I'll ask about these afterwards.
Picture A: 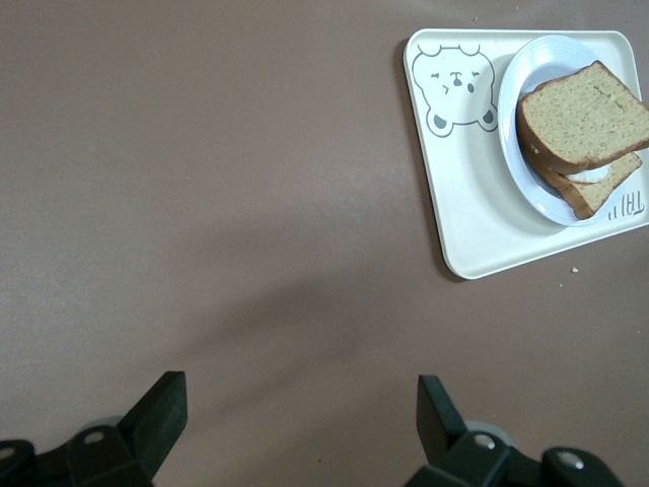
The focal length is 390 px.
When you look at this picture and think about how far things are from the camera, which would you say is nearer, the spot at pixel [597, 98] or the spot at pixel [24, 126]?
spot at pixel [24, 126]
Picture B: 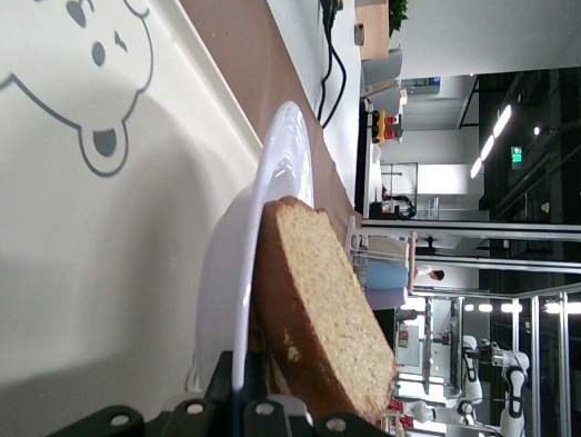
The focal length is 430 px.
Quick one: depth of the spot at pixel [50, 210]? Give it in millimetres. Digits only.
166
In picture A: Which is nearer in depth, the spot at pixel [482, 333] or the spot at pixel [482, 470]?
spot at pixel [482, 470]
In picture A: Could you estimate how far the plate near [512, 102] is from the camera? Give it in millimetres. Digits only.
422
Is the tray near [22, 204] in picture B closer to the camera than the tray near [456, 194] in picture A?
Yep.
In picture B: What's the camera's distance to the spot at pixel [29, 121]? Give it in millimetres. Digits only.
156
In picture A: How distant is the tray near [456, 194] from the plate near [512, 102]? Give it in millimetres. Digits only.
116
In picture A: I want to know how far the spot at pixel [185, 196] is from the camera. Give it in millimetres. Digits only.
320
